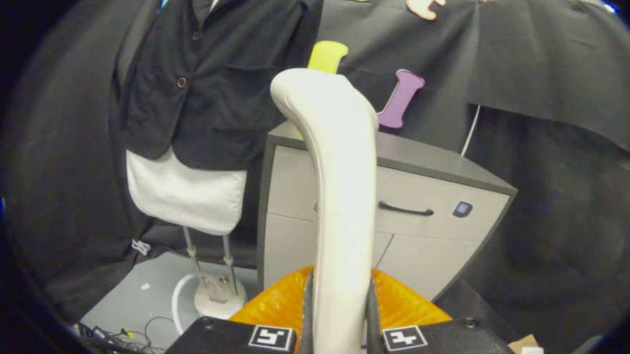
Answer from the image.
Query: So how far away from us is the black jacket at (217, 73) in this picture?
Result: ~16.0 cm.
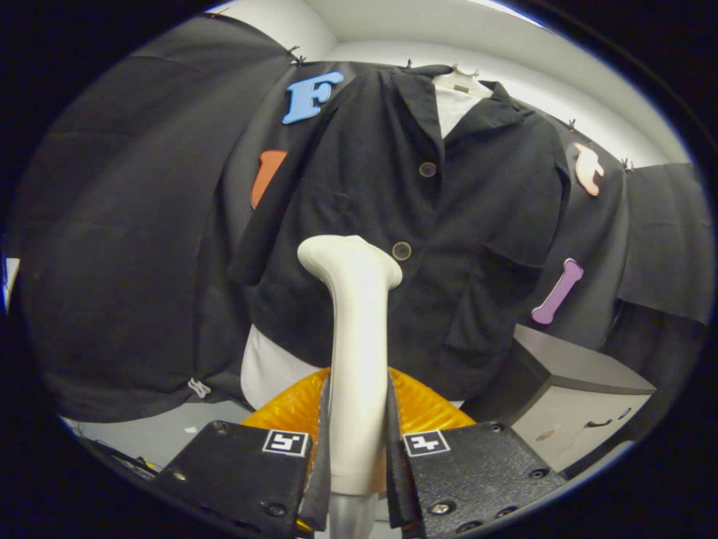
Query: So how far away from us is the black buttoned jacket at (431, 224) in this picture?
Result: ~11.0 cm.
